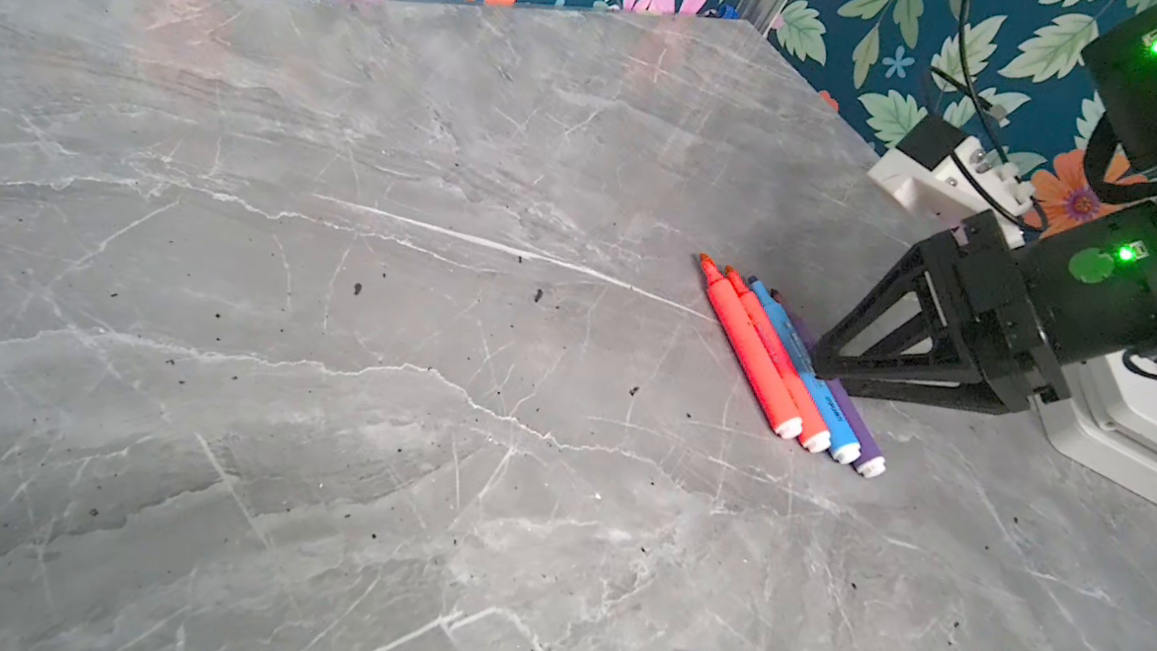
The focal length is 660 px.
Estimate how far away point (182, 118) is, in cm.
34.7
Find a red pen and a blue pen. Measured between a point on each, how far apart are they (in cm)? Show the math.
Red pen: at (779, 406), depth ≈ 36.3 cm
Blue pen: at (844, 451), depth ≈ 36.2 cm
Gap in the image plane ≈ 4.2 cm
Depth gap = 36.3 - 36.2 = 0.1 cm
Distance = √(gap in the image plane² + depth gap²) = √(4.2² + 0.1²) = 4.2 cm
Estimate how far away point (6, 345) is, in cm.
24.8
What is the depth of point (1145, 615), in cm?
39.1
